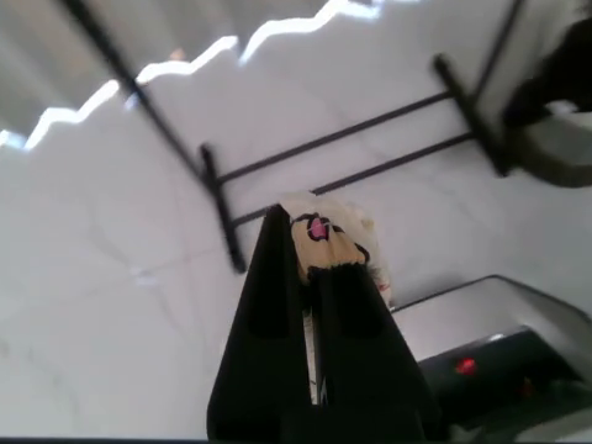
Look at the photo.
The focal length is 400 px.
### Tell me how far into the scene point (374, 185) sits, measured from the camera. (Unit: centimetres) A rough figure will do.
Its depth is about 109cm.

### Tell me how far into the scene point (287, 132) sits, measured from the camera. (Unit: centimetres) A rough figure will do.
Its depth is about 118cm.

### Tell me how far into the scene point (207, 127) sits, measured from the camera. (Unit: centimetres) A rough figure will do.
Its depth is about 121cm.

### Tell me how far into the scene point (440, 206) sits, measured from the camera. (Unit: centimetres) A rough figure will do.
Its depth is about 105cm.

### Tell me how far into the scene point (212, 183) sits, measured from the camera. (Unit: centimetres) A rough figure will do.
Its depth is about 111cm.

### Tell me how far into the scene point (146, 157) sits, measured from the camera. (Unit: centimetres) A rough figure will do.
Its depth is about 119cm.

